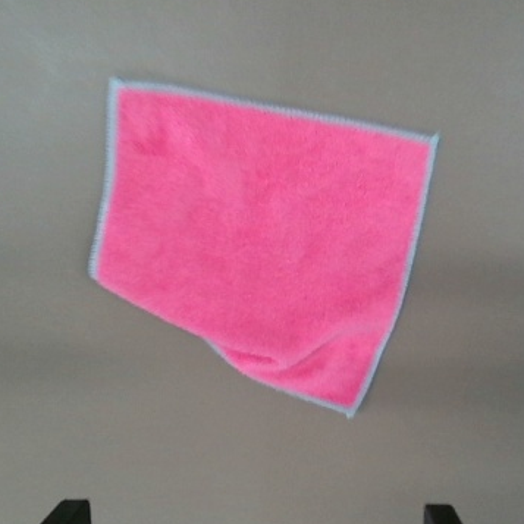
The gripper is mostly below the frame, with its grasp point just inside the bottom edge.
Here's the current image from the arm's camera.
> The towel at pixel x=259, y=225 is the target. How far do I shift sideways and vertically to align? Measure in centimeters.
left by 1.8 / up by 9.2
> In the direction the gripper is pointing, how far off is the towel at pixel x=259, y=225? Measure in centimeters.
28.5
